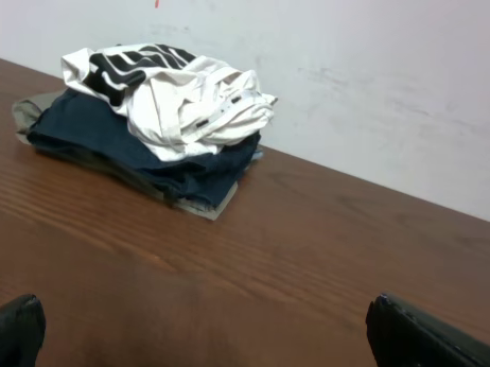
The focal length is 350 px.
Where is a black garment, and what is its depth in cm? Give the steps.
Pixel: (80, 125)
Opposite edges: (34, 124), (242, 173)
Size in the image = sqrt((242 - 34)**2 + (173 - 124)**2) = 214 px
Actual size ~ 24.6 cm
Depth = focal length * actual size / size in the image = 350 * 24.6 / 214 = 40.2 cm
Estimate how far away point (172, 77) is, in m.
0.372
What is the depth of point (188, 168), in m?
0.367
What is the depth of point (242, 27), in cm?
52.7
